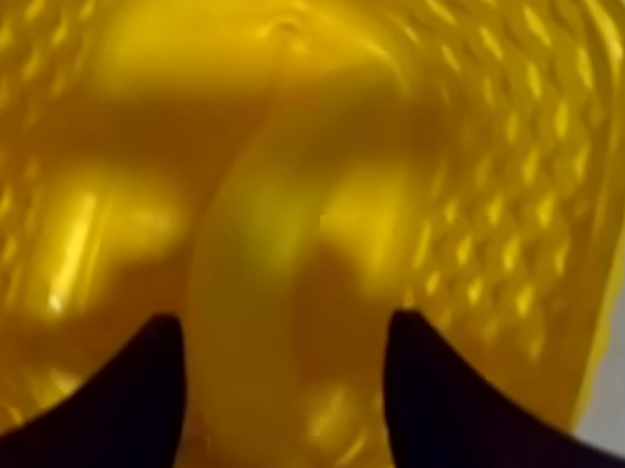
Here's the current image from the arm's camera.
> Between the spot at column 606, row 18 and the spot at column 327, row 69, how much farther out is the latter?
Roughly 7.6 cm
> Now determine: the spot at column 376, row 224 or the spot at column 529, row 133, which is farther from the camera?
The spot at column 376, row 224
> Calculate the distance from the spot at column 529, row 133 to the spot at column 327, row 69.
Roughly 8.2 cm
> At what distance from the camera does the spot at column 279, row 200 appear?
Roughly 24.7 cm
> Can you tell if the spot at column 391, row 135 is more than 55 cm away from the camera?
No
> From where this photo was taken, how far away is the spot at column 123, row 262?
Roughly 23.4 cm
